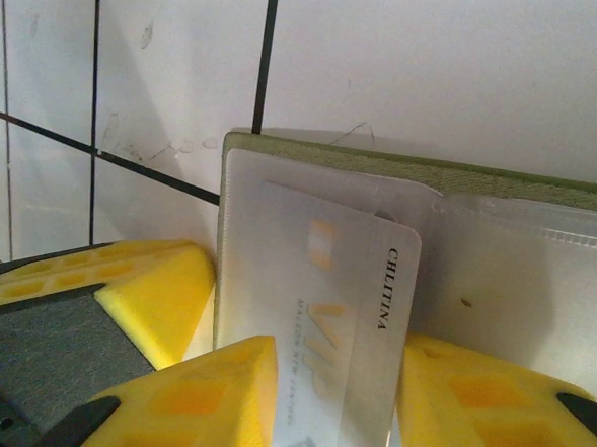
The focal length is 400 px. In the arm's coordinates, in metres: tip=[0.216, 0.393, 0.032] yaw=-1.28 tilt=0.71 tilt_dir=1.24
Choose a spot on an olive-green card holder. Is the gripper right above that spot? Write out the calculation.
Olive-green card holder: at (426, 168)
Where the gripper would land: (344, 348)
Error right in the picture: about 0.017 m
Error up in the picture: about 0.043 m
Picture right, in the arm's axes = (cos(yaw), sin(yaw)) = (cos(-1.28), sin(-1.28)) = (0.287, -0.958)
Picture up, in the arm's axes = (-sin(yaw), cos(yaw)) = (0.958, 0.287)
Move = error right * picture right + error up * picture up = 0.017 * (0.287, -0.958) + 0.043 * (0.958, 0.287) = (0.046, -0.004) m
Target = tip + move = (0.216, 0.393) + (0.046, -0.004) = (0.262, 0.389) m
Distance to move = sqrt(0.046^2 + (-0.004)^2) = 0.046 m
Lined up (within 0.02 m)? 0.046 >= 0.02, so no
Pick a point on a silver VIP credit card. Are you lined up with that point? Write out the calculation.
Silver VIP credit card: at (350, 295)
Where the gripper would land: (344, 348)
Error right in the picture: about 0.002 m
Error up in the picture: about 0.013 m
Picture right, in the arm's axes = (cos(yaw), sin(yaw)) = (cos(-1.28), sin(-1.28)) = (0.287, -0.958)
Picture up, in the arm's axes = (-sin(yaw), cos(yaw)) = (0.958, 0.287)
Move = error right * picture right + error up * picture up = 0.002 * (0.287, -0.958) + 0.013 * (0.958, 0.287) = (0.013, 0.002) m
Target = tip + move = (0.216, 0.393) + (0.013, 0.002) = (0.229, 0.395) m
Distance to move = sqrt(0.013^2 + 0.002^2) = 0.013 m
Lined up (within 0.02 m)? 0.013 < 0.02, so yes
